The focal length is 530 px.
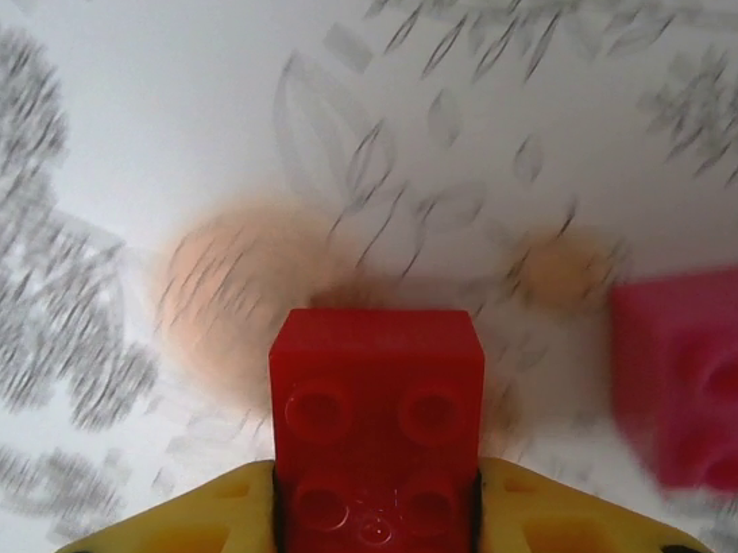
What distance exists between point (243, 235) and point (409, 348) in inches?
1.45

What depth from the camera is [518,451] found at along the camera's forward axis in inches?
4.17

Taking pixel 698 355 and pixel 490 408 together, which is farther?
pixel 490 408

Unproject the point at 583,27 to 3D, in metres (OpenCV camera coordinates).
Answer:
(0.033, -0.038, 0.082)

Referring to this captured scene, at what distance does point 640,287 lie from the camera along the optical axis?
3.57 inches

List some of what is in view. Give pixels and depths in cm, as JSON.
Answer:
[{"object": "red brick", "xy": [375, 398], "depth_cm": 7.9}, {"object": "magenta brick", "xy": [708, 385], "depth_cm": 7.8}]

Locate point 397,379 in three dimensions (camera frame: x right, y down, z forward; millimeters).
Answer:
(4, 15, 79)

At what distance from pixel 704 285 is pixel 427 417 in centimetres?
5.1

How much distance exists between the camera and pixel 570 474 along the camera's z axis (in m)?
0.11

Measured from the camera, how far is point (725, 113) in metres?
0.09

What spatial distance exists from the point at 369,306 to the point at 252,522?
0.04 meters

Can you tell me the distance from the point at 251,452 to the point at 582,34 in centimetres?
9.7

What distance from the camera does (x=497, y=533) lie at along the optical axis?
0.07 metres

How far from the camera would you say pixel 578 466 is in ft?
0.35

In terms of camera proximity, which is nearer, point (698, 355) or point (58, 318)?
point (698, 355)

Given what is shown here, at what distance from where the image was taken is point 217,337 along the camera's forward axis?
10.1 centimetres

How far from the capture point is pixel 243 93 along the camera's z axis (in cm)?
8.7
